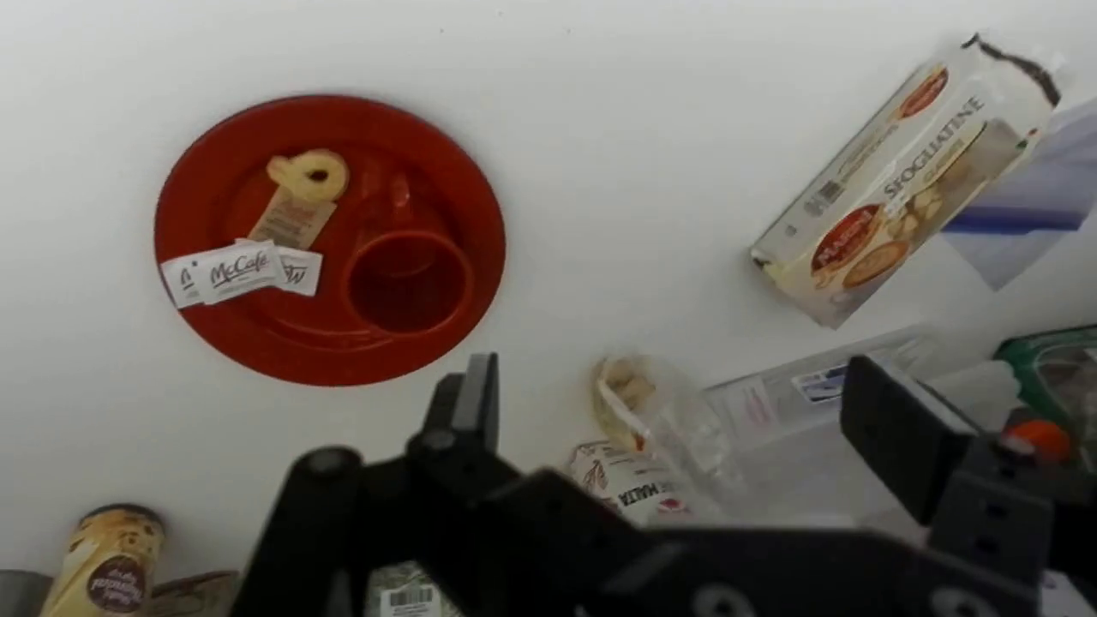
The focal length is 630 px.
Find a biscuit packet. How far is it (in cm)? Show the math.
Location: (908, 189)
Endpoints: (869, 119), (957, 216)
Apparent size = √((957 - 869)² + (216 - 119)²) = 131 px
Real size ≈ 11.6 cm
Distance from the camera = focal length × real size / apparent size = 630 × 11.6 / 131 = 55.8 cm
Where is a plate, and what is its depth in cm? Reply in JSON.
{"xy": [343, 370], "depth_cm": 55.0}
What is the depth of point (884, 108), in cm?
54.6
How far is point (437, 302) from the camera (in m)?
0.492
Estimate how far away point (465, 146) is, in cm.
47.9
